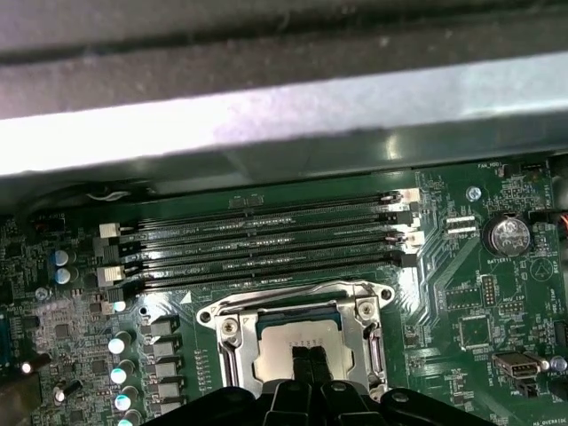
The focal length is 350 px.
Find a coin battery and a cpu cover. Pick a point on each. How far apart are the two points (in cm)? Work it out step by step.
Coin battery: at (508, 232), depth ≈ 17.8 cm
Cpu cover: at (293, 297), depth ≈ 18.0 cm
Difference across the image ≈ 11.5 cm
Depth difference = 18.0 - 17.8 = 0.2 cm
Distance = sqrt(difference across the image^2 + depth difference^2) = sqrt(11.5^2 + 0.2^2) = 11.5 cm
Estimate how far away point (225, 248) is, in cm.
18.0
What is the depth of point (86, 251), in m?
0.180
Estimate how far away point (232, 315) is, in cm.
17.6
